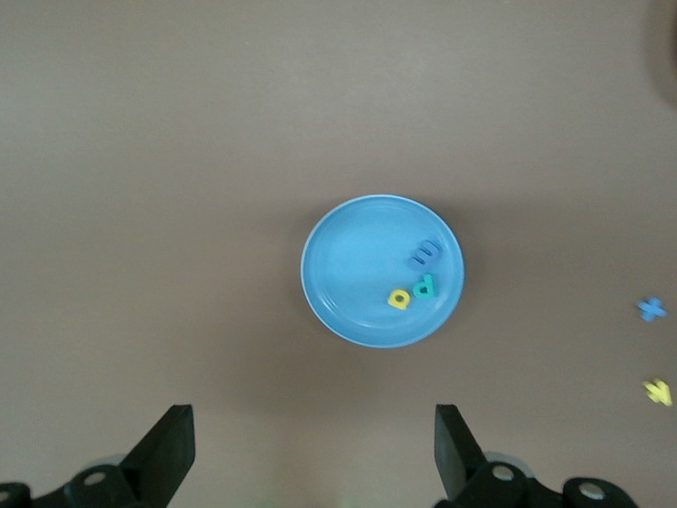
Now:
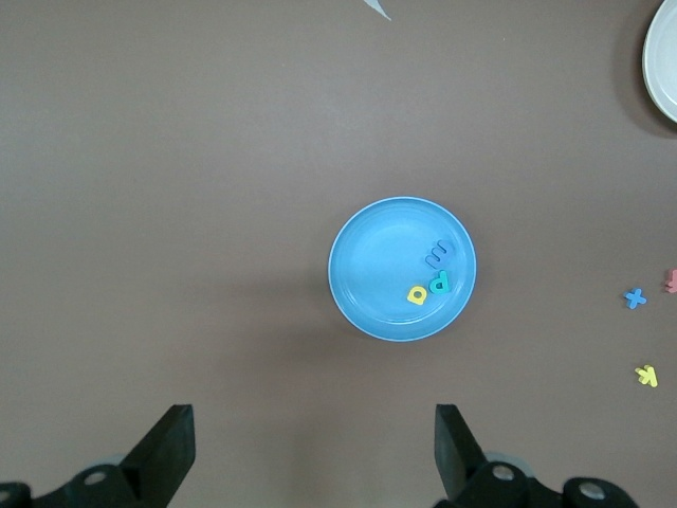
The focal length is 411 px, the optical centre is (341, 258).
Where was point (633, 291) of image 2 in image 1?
[650, 302]
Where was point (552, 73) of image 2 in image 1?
[566, 44]
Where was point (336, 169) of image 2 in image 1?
[310, 162]
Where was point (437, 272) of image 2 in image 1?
[421, 275]
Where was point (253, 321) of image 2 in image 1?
[228, 319]
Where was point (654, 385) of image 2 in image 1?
[666, 403]
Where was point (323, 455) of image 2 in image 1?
[304, 451]
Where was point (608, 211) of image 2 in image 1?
[626, 209]
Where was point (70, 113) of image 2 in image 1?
[27, 102]
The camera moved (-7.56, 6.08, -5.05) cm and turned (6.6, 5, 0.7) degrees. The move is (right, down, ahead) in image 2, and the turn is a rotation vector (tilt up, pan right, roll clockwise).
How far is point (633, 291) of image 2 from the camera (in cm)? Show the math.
Match in image 1: (650, 302)
Lens distortion: small
With the camera's turn undone = (650, 302) rotated by (-6.6, -5, -0.7) degrees = (603, 343)
Disparity in y = 343 - 291 = 52 px
Pixels from centre = 343 - 258 = 85 px
Depth = (focal length · move down - pixels from centre · move ahead) / disparity = (411 · 6.08 - 85 · (-5.05)) / 52 = (2498.88 - (-429.25)) / 52 = 2928.13 / 52 = 56.3 cm
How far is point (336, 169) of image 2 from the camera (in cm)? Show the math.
Match in image 1: (310, 162)
Lens distortion: small
With the camera's turn undone = (310, 162) rotated by (-6.6, -5, -0.7) degrees = (274, 211)
Disparity in x = 274 - 336 = -62 px
Pixels from centre = 274 - 341 = -67 px
Depth = (focal length · move right - pixels from centre · move ahead) / disparity = (411 · (-7.56) - (-67) · (-5.05)) / (-62) = (-3107.16 - 338.35) / (-62) = -3445.51 / (-62) = 55.6 cm
